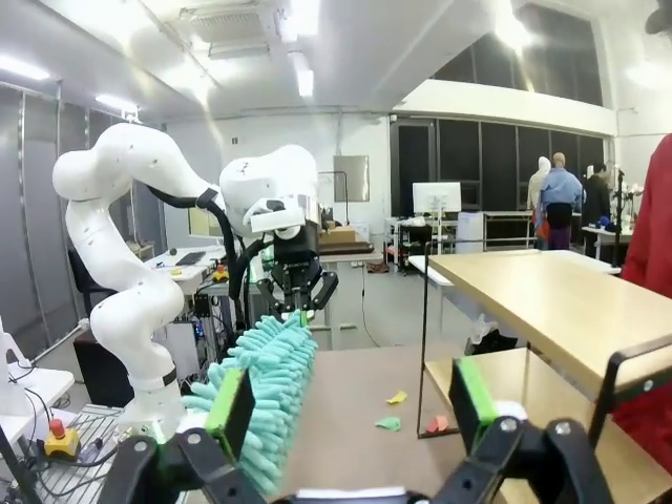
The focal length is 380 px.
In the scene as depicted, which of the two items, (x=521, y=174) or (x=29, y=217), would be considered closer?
(x=29, y=217)

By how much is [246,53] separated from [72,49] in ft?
5.751

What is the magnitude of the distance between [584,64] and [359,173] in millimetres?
4743

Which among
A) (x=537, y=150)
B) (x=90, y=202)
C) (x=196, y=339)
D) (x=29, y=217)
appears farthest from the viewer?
(x=537, y=150)

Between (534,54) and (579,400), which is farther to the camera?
(534,54)

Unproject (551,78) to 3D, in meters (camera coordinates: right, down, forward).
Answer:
(3.710, -3.169, 5.226)

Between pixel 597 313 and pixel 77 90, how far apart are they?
14.208 feet

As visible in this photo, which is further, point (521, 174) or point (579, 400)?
point (521, 174)

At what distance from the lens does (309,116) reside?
18.199 feet

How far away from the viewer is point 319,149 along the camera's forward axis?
5.685m

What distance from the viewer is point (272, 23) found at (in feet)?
8.403

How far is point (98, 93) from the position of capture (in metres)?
3.267

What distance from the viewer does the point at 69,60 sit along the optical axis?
2.336 meters

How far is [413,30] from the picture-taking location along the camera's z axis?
2.696m

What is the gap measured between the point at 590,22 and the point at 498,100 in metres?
2.651

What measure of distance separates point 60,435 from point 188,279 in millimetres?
1536

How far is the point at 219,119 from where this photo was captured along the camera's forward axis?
5.368m

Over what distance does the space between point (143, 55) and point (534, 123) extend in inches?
235.96

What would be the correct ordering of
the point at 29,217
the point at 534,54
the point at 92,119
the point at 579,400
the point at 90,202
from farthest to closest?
the point at 534,54
the point at 92,119
the point at 29,217
the point at 90,202
the point at 579,400

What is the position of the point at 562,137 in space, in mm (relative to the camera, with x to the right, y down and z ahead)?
(4100, -2273, 5751)

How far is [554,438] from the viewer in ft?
0.272

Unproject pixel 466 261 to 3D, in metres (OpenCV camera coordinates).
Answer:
(0.181, 0.000, 0.505)

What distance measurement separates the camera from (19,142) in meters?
2.335
